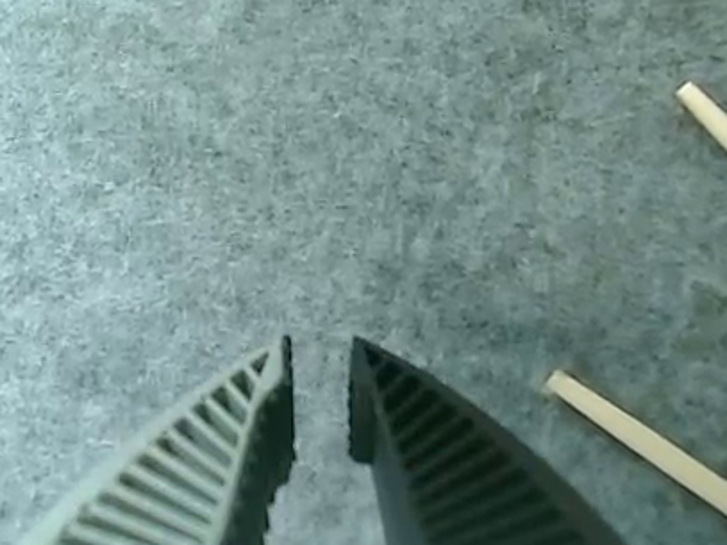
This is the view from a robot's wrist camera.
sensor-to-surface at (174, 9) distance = 20.7 cm
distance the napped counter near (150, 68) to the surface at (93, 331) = 6.8 cm
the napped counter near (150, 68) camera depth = 20.5 cm
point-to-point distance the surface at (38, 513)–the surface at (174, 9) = 12.7 cm
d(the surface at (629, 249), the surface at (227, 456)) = 11.2 cm
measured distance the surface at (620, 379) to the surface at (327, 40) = 10.7 cm
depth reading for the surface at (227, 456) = 10.4 cm
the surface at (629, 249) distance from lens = 18.1 cm
